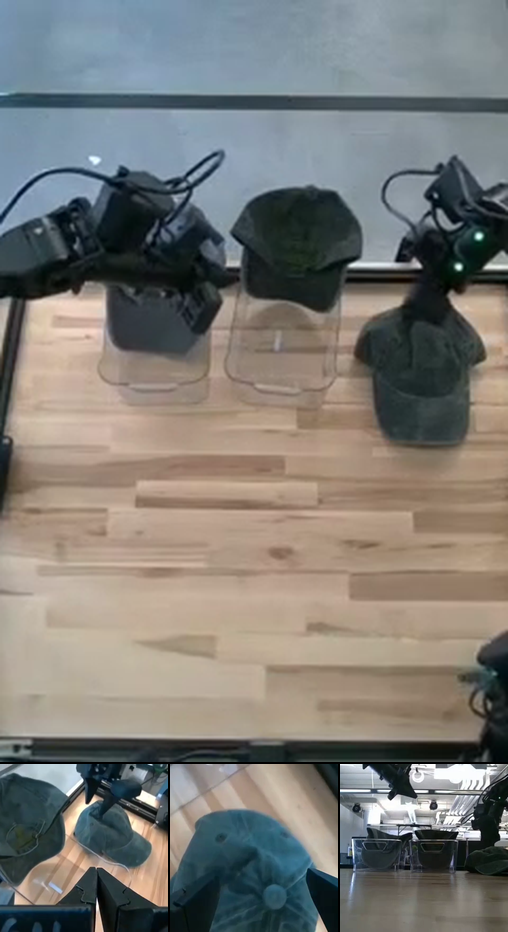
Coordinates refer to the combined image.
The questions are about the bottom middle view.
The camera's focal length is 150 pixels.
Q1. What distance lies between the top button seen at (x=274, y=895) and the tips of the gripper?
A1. 1.7 cm.

